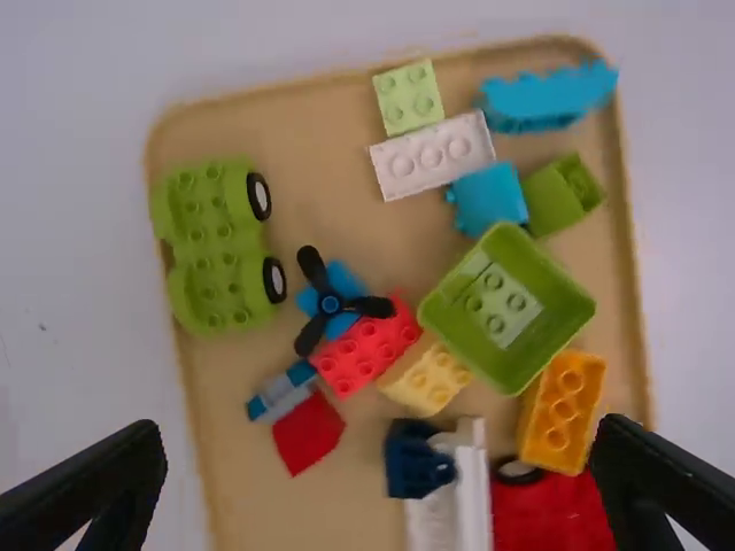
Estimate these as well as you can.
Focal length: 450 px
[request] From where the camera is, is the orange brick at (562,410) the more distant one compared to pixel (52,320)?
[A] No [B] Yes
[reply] A
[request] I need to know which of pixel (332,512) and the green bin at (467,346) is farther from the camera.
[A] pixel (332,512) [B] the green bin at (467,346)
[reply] A
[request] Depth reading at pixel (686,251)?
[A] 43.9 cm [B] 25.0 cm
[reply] B
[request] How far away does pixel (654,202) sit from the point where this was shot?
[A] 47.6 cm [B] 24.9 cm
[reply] B
